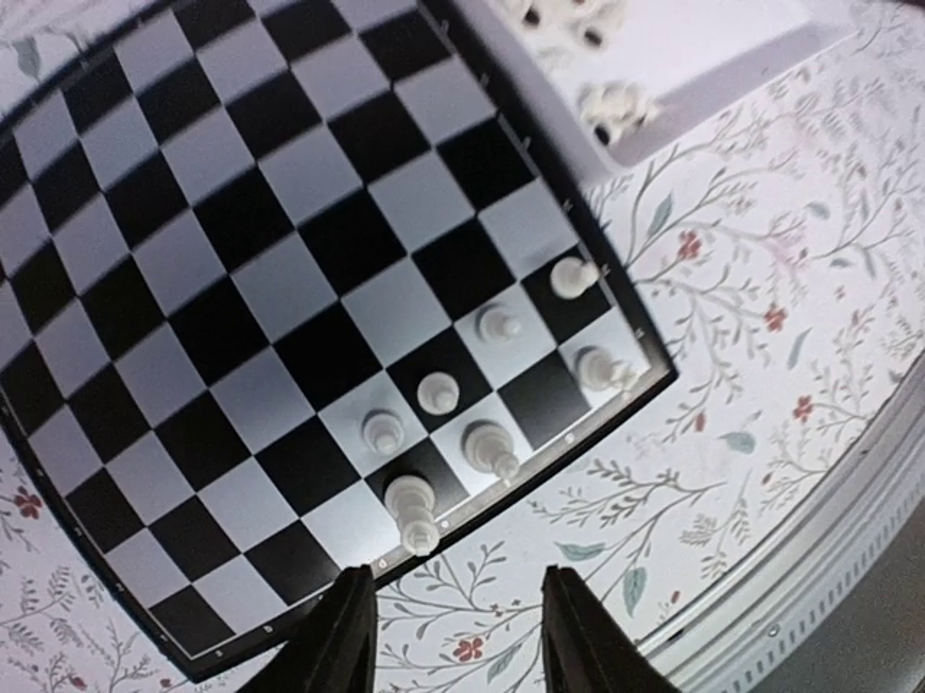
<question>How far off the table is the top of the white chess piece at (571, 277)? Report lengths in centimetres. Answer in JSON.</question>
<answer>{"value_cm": 2.2}</answer>
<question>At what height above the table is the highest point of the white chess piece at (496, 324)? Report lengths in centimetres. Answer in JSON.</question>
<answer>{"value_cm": 2.0}</answer>
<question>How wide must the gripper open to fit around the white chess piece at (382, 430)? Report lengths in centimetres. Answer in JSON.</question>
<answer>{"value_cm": 1.6}</answer>
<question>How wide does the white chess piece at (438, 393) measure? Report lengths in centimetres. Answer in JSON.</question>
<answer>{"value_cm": 1.5}</answer>
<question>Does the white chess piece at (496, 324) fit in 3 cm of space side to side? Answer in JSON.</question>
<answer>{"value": true}</answer>
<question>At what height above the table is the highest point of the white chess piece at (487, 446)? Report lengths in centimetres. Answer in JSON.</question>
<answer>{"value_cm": 3.1}</answer>
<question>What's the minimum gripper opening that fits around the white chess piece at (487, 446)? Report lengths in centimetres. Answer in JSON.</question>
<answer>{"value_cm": 2.3}</answer>
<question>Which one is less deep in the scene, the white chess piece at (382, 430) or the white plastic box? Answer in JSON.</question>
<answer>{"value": "white chess piece"}</answer>
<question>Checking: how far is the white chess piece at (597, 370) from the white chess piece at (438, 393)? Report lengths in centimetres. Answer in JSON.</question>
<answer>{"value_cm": 6.5}</answer>
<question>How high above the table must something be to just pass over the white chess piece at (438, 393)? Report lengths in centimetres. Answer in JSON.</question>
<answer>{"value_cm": 2.3}</answer>
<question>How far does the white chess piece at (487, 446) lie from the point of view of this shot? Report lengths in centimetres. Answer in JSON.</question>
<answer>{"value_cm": 18.6}</answer>
